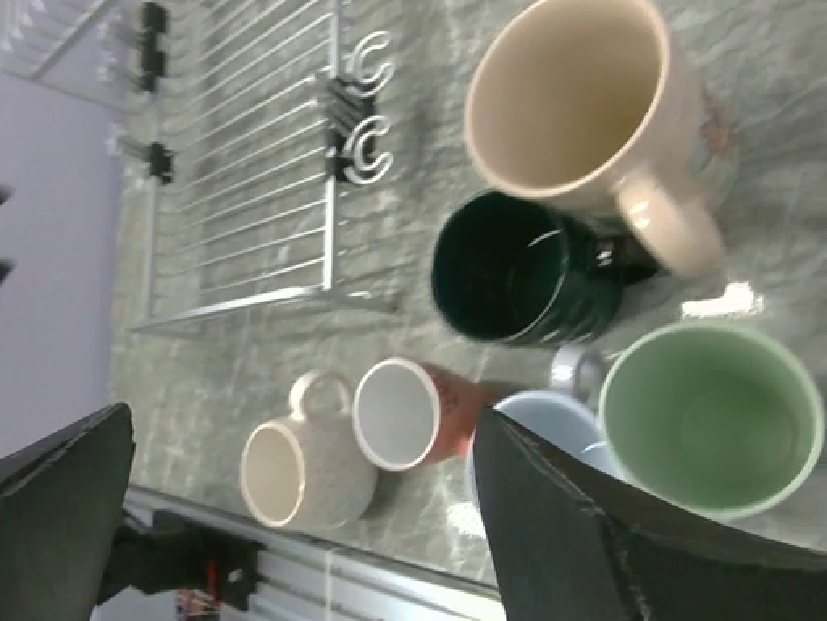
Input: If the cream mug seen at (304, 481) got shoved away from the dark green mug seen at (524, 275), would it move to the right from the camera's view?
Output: No
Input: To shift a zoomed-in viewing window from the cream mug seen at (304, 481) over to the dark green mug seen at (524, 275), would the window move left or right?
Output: Right
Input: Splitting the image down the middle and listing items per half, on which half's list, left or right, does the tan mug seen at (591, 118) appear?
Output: Right
